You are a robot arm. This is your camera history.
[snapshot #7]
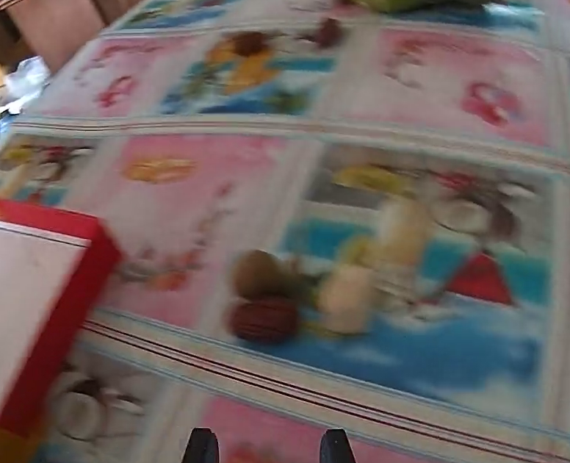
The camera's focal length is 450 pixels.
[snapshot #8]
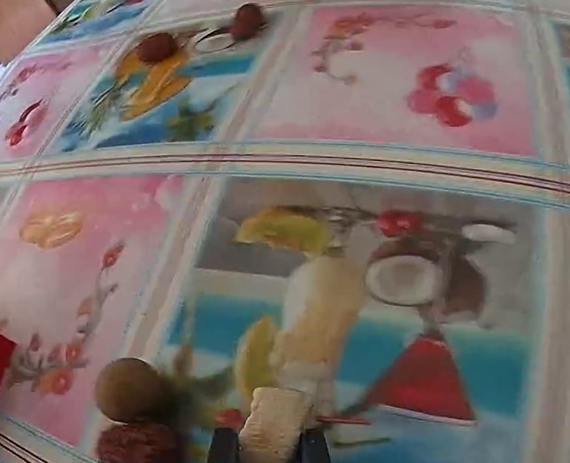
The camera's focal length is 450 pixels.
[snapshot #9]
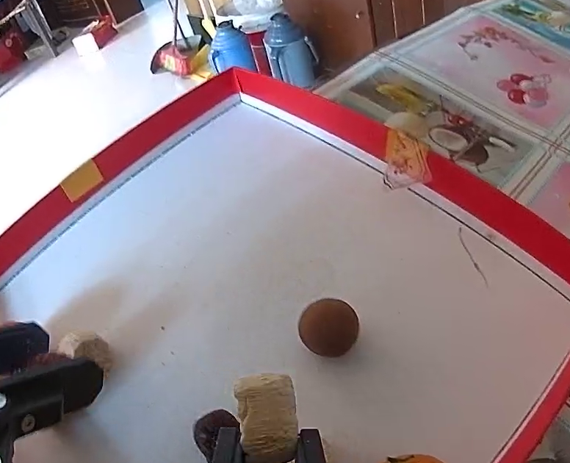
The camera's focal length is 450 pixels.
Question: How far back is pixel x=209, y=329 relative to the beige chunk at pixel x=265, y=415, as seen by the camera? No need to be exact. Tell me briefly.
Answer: Pixel x=209, y=329 sits 87 mm further back.

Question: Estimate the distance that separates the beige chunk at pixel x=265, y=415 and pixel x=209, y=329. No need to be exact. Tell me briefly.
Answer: Just about 91 mm.

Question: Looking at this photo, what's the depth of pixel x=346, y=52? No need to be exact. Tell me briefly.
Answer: 1534 mm from the camera.

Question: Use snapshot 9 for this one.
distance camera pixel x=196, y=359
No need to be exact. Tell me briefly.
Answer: About 185 mm from the camera.

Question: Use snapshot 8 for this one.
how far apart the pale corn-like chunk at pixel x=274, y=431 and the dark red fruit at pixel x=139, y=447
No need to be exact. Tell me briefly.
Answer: Roughly 45 mm.

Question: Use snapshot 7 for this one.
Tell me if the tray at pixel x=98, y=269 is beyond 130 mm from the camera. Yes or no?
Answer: Yes.

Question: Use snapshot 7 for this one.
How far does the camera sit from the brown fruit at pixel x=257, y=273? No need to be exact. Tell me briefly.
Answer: About 182 mm from the camera.

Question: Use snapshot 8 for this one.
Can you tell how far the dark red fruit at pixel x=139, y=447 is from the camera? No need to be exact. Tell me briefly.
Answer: 121 mm from the camera.

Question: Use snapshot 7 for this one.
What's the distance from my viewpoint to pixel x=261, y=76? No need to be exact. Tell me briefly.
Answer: The depth is 313 mm.

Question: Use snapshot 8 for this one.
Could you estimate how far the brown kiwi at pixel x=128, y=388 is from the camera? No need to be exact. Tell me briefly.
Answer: Depth: 130 mm.

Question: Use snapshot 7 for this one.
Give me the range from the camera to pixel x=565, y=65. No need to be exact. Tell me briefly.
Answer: Around 265 mm.

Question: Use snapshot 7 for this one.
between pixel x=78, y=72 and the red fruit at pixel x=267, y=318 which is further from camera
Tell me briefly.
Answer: That's pixel x=78, y=72.

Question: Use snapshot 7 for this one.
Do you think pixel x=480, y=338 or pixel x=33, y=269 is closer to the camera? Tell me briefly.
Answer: Pixel x=480, y=338 is closer.

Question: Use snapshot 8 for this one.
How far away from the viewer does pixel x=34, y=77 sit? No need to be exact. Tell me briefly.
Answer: 336 mm, roughly.

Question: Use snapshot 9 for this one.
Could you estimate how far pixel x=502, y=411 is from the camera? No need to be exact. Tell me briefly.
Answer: Around 150 mm.

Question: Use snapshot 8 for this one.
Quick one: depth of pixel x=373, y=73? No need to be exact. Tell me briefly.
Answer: The camera is 210 mm from pixel x=373, y=73.

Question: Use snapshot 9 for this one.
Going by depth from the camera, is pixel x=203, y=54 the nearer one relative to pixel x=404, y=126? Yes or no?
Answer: No.

